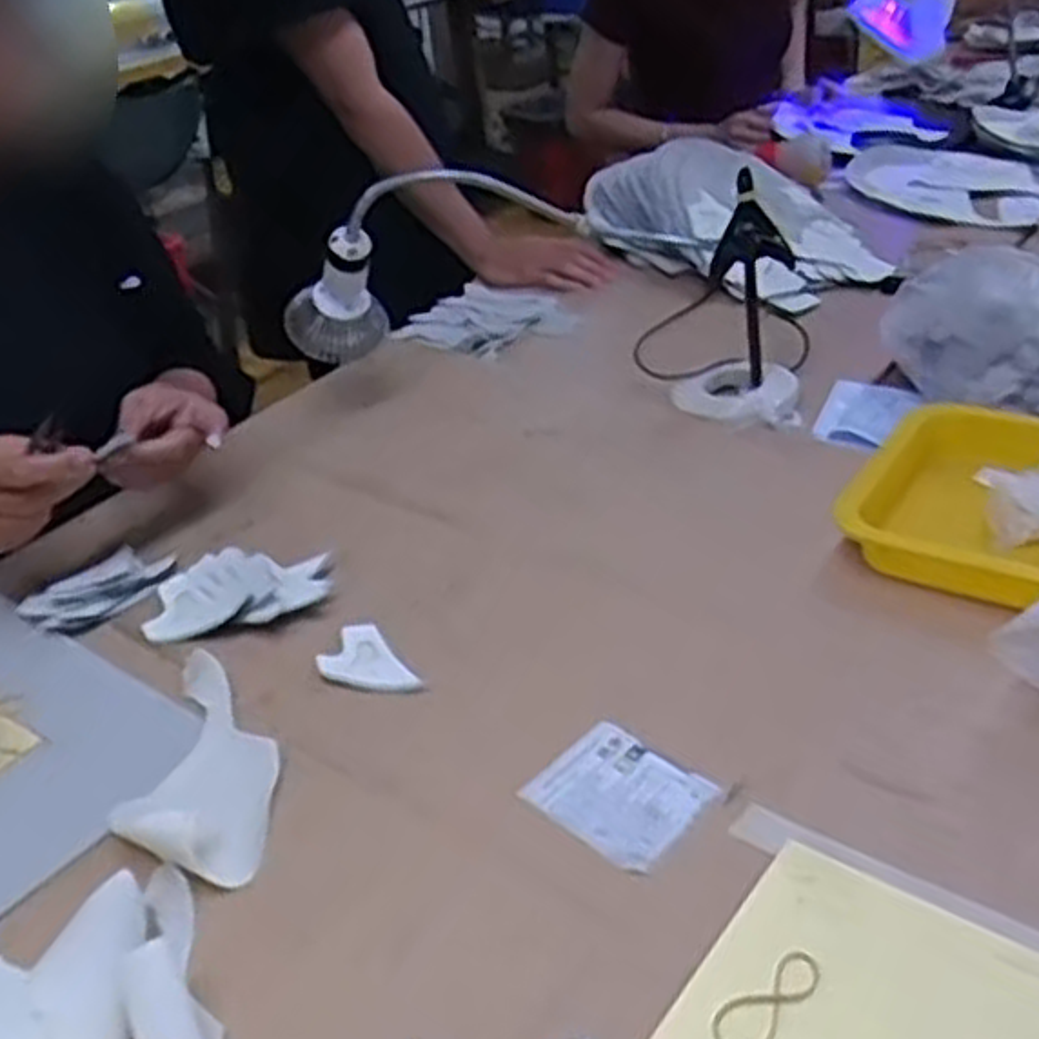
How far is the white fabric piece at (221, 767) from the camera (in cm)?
70.0
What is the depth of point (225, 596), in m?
0.843
